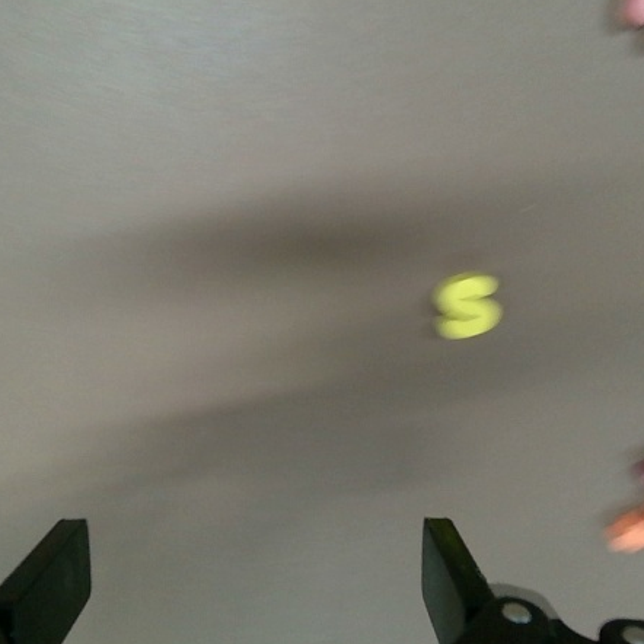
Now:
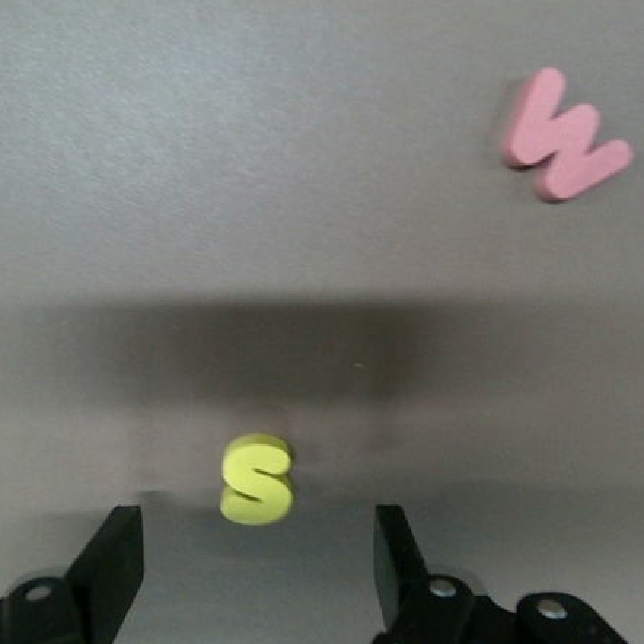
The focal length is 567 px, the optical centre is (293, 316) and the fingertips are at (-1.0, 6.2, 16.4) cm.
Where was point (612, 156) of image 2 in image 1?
out of view
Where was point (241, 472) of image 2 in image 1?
[451, 303]
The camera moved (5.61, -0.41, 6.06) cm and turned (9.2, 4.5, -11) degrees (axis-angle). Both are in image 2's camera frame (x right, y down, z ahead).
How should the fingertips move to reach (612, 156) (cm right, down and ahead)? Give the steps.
Match in image 1: out of view, so can't triangulate
Estimated depth ~ 15.2 cm
Right of the camera = (x - centre x) * depth / focal length = (612 - 293) * 15.2 / 567 = 8.6 cm
Down from the camera = (y - centre y) * depth / focal length = (156 - 316) * 15.2 / 567 = -4.3 cm
Offset = (right, down, depth) - fingertips = (8.6, -4.3, 15.2) - (-1.0, 6.2, 16.4) = (9.6, -10.5, -1.2) cm
If I closed now, would that point be between the fingertips? no
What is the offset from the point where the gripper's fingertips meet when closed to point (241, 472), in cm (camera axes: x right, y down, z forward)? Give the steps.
Match in image 1: (451, 303)
Lens distortion: small
Without the rotation = (451, 303) rotated by (-9.2, -4.5, 11) degrees = (397, 420)
Disparity in x = 397 - 241 = 156 px
Pixels from centre = 397 - 293 = 104 px
Depth = (focal length * move right - pixels from centre * move ahead) / disparity = (567 * 5.61 - 104 * 6.06) / 156 = (3180.87 - 630.24) / 156 = 2550.63 / 156 = 16.4 cm
Right of the camera = (x - centre x) * depth / focal length = (241 - 293) * 16.4 / 567 = -1.5 cm
Down from the camera = (y - centre y) * depth / focal length = (472 - 316) * 16.4 / 567 = 4.5 cm
Offset = (right, down, depth) - fingertips = (-1.5, 4.5, 16.4) - (-1.0, 6.2, 16.4) = (-0.5, -1.7, 0.0) cm
If I closed now, would that point be between the fingertips? maybe
